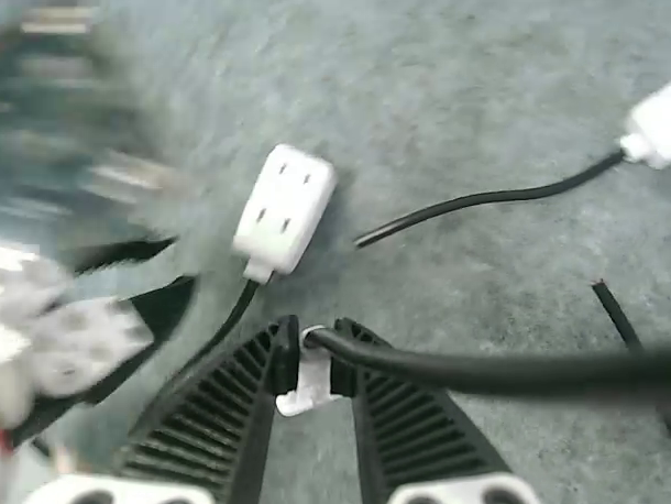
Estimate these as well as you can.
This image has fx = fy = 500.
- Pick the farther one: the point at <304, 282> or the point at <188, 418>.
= point at <304, 282>
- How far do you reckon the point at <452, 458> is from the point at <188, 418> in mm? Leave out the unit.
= 47
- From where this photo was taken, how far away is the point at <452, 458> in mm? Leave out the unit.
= 85
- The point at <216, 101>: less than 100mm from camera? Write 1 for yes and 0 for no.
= 0
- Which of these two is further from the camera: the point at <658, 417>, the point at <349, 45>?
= point at <349, 45>
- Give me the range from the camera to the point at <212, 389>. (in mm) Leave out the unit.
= 101
